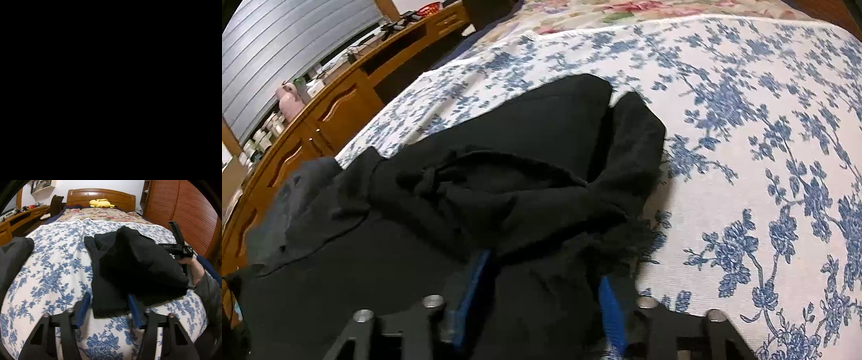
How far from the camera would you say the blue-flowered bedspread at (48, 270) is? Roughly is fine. About 18 cm.
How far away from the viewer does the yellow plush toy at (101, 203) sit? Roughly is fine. About 111 cm.
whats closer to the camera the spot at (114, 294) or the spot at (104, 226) The spot at (114, 294).
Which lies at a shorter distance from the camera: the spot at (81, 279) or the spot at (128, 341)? The spot at (128, 341).
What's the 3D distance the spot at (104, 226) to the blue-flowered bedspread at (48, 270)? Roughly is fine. About 44 cm.
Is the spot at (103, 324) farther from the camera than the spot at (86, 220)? No.
